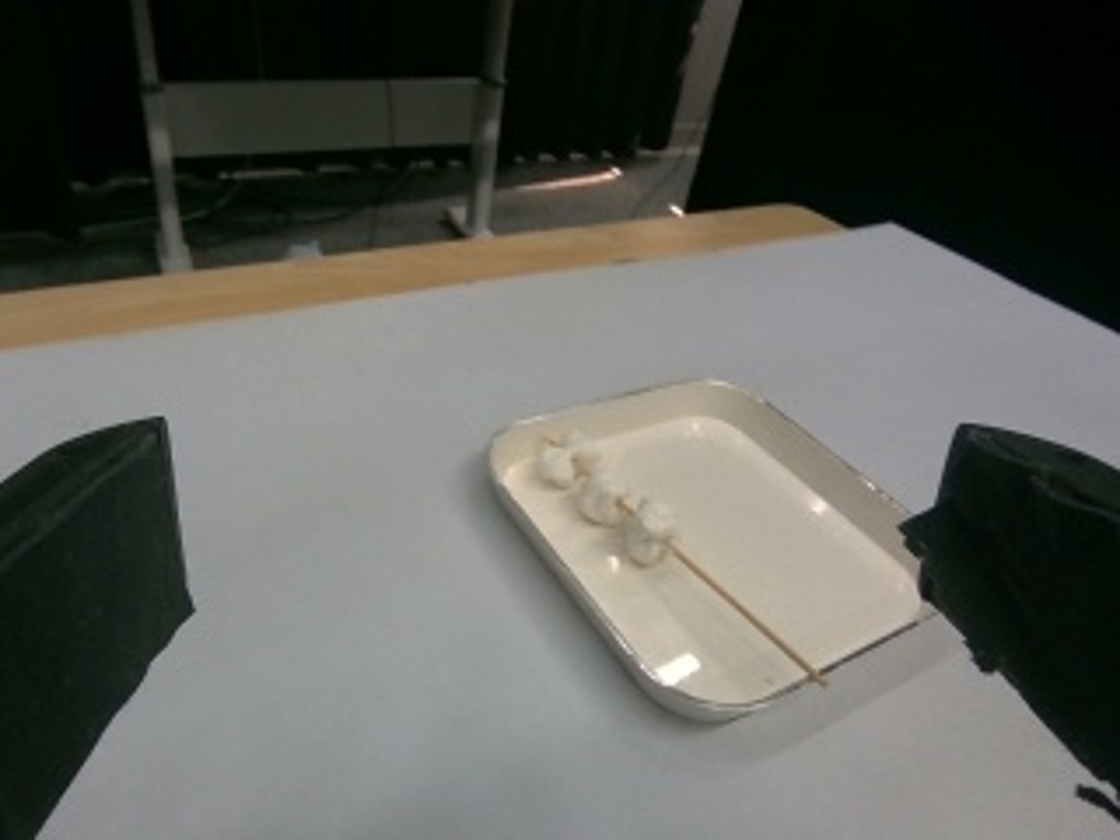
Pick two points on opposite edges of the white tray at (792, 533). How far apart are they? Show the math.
Real span ≈ 14.5 cm
Edges: (621, 396), (825, 671)
Apparent span = sqrt((825 - 621)^2 + (671 - 396)^2) = 342 px
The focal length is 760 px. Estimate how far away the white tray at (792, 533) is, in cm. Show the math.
Distance from the camera = focal length * real span / apparent span = 760 * 14.5 / 342 = 32.2 cm
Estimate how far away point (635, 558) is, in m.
0.295
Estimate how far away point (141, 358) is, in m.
0.374
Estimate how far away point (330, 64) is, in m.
1.793
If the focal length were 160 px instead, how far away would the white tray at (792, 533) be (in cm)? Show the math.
Distance from the camera = focal length * real span / apparent span = 160 * 14.5 / 342 = 6.8 cm
